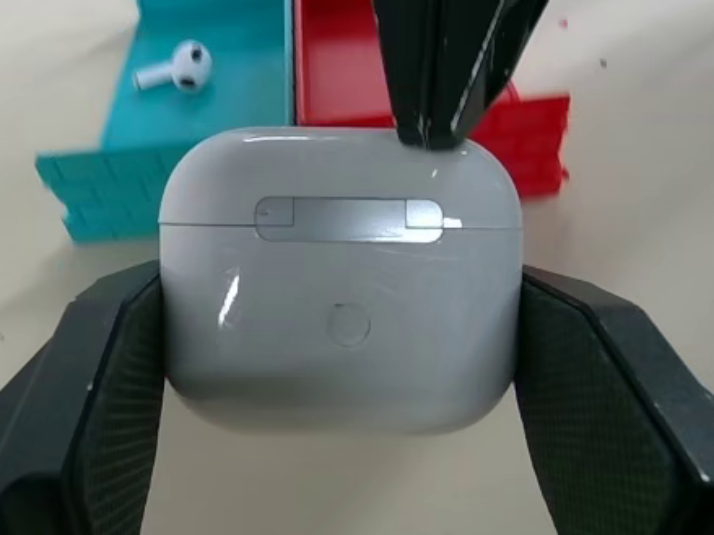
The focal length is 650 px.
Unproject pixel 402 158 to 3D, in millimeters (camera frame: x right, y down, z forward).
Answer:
(6, -15, 89)

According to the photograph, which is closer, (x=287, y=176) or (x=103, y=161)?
(x=287, y=176)

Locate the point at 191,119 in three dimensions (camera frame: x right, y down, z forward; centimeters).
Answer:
(-7.0, -6.3, 26.4)

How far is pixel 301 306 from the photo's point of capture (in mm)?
87

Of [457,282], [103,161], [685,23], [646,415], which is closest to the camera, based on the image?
[646,415]

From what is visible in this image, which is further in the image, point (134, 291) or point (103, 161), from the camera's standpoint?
point (103, 161)

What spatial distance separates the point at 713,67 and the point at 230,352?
0.274 m

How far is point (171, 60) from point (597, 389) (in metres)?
0.264

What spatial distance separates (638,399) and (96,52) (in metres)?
0.335

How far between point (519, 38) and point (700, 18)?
25.1 cm

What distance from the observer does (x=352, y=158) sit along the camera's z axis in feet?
0.291

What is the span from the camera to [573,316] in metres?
0.082

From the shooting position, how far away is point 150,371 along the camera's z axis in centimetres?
8.4

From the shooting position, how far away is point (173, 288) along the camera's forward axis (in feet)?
0.291

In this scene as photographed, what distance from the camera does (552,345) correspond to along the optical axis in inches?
3.45

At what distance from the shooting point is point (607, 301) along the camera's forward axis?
8.2 cm

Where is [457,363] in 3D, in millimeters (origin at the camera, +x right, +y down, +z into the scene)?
(13, 13, 88)

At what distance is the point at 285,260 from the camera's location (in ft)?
0.286

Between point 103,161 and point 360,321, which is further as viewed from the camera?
point 103,161

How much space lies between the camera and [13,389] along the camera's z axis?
63 mm

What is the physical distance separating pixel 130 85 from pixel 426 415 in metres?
0.256

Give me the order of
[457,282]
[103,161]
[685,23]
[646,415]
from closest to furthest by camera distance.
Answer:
[646,415] → [457,282] → [103,161] → [685,23]

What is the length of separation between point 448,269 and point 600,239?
0.462 feet
